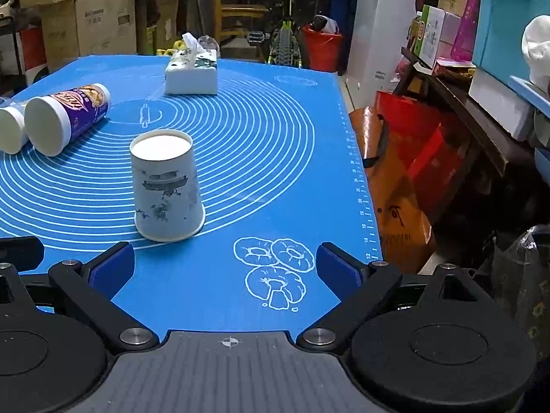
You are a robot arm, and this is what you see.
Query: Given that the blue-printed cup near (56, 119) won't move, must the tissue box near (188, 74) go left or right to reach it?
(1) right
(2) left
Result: 2
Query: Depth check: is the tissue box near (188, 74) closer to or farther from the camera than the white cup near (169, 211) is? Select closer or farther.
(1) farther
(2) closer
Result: 1
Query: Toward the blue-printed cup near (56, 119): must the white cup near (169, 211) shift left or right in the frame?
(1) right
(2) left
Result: 2
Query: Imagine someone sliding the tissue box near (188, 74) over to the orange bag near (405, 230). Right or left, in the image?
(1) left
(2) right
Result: 2
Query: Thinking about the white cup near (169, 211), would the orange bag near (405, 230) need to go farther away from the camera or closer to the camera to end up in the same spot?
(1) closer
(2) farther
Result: 1
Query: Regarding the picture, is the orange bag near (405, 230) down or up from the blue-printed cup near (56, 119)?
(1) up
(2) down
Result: 2
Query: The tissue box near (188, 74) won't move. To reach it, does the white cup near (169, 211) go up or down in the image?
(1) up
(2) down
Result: 1
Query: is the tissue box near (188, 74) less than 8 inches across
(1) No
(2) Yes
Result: 2
